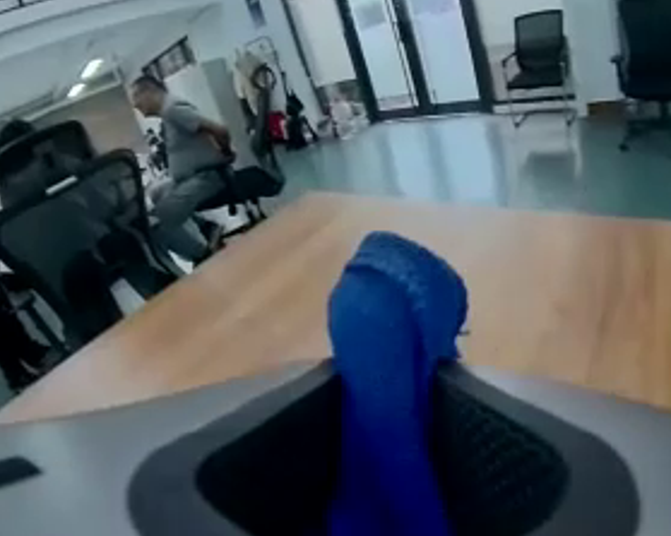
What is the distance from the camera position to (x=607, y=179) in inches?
70.68

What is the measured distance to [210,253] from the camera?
2443mm

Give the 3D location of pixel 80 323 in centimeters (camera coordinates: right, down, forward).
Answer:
(-84.1, 21.4, 112.7)

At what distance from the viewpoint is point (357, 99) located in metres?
4.42

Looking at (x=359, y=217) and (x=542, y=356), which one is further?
(x=359, y=217)

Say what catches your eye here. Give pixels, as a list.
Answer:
- cloth [393, 395]

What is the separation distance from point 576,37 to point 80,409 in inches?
139.09

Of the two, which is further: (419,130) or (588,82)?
(419,130)

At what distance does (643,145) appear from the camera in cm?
188.2

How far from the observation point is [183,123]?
1857 millimetres

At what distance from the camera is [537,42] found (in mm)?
2452

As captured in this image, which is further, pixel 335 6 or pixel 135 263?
pixel 335 6

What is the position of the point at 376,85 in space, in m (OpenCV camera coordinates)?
(0.483, -2.270, 4.125)

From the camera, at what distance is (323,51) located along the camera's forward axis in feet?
14.08

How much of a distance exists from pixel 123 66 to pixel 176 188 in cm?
590.8

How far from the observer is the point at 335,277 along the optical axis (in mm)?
581

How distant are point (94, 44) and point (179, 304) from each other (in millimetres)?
5784

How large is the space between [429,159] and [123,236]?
246.8 cm
